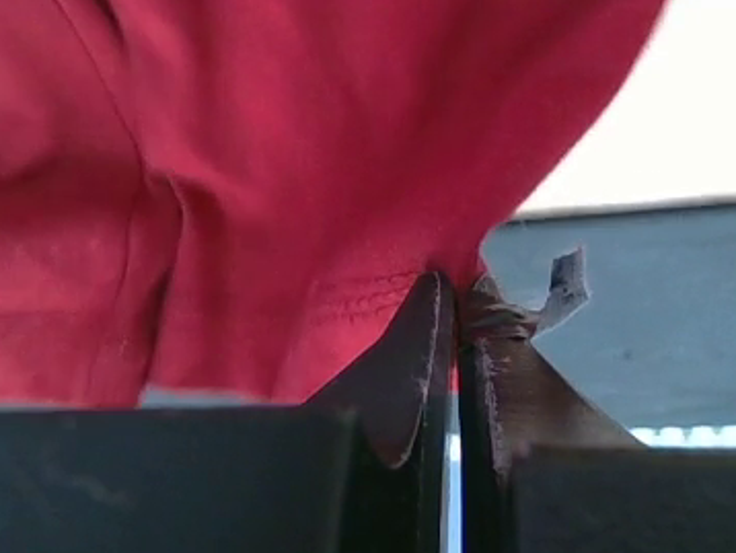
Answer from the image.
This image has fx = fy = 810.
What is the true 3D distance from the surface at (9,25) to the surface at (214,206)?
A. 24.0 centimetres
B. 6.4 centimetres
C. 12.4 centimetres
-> B
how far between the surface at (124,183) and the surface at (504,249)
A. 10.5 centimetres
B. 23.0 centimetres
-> A
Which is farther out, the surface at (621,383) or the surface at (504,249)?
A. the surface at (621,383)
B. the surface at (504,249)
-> A
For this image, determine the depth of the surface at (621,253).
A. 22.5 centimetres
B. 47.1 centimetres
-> A
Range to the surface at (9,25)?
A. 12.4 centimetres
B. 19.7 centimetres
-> B
